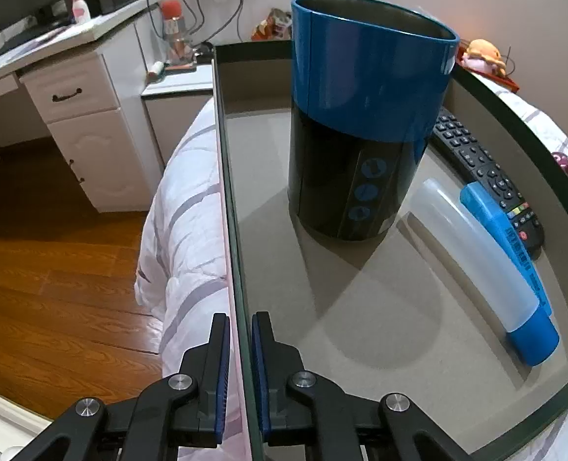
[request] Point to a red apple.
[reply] This image doesn't seem to have a red apple in it.
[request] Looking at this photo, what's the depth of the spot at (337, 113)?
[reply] Roughly 0.100 meters.
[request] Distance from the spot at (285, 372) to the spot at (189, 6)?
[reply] Roughly 1.260 meters.
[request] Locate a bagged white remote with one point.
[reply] I can't tell, because I don't see any bagged white remote.
